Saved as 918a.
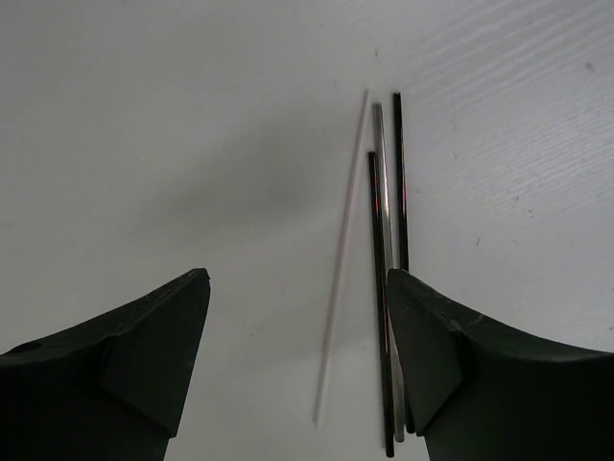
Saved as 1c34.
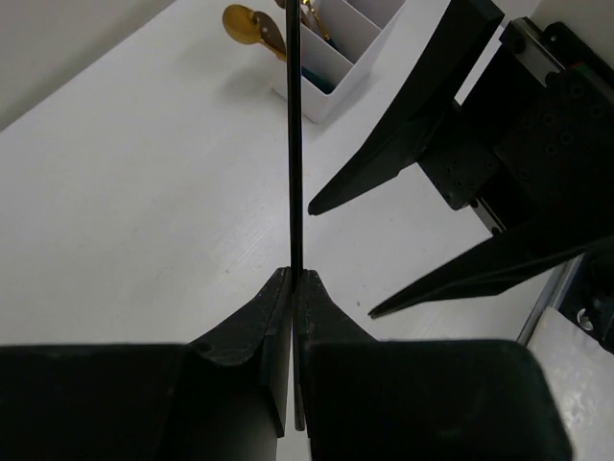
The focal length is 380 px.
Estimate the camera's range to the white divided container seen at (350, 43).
518 millimeters
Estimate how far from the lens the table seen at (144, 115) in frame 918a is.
190 millimeters
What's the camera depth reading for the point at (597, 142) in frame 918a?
176 millimeters
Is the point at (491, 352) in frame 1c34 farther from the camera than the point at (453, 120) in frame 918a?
No
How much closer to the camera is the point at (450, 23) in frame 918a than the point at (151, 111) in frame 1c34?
348 millimeters
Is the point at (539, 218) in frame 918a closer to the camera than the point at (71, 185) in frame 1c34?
Yes
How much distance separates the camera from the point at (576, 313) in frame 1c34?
540 millimeters
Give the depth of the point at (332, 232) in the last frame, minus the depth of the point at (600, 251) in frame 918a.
311 millimeters
